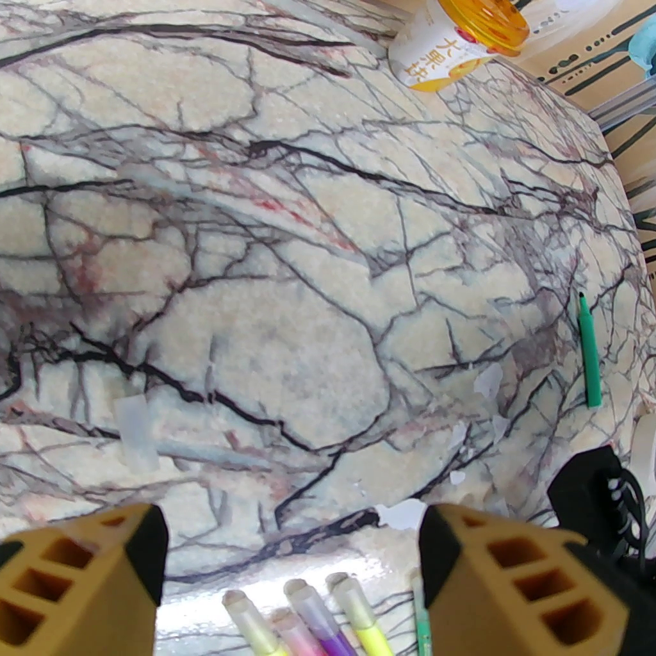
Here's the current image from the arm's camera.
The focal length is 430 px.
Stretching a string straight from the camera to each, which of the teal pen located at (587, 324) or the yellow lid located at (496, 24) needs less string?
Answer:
the yellow lid
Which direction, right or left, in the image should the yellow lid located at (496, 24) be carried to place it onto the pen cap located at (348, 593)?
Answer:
left
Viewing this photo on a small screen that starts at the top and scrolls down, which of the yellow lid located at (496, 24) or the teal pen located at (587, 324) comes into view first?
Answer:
the yellow lid
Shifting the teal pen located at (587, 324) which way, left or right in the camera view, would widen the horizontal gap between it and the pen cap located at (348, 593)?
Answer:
right
